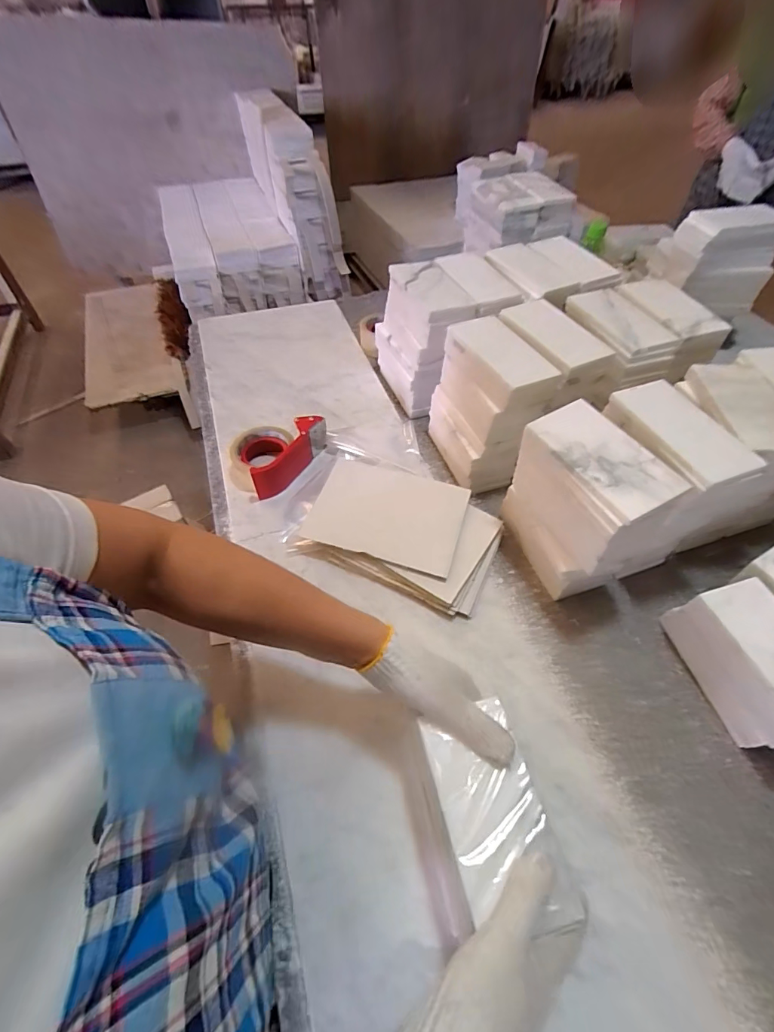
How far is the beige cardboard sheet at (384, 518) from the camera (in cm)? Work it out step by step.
Edge pixels: (317, 497), (459, 539)
Actual size ≈ 20.6 cm
Size in the image = √((459 − 317)² + (539 − 497)²) = 148 px
Focal length ≈ 440 px
Depth = focal length × actual size / size in the image = 440 × 20.6 / 148 = 61.2 cm
